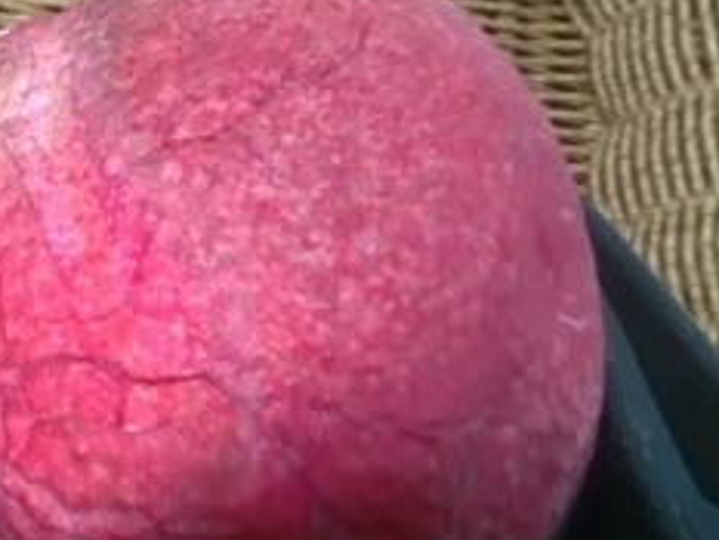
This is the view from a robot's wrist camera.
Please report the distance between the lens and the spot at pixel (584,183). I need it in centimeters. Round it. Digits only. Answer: 30
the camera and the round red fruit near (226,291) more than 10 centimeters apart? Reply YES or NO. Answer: NO
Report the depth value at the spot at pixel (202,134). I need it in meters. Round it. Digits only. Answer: 0.08
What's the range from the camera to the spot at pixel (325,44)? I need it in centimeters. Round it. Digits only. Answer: 8
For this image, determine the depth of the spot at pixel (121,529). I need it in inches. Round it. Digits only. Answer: 3
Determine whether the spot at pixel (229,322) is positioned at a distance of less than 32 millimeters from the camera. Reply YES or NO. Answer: NO
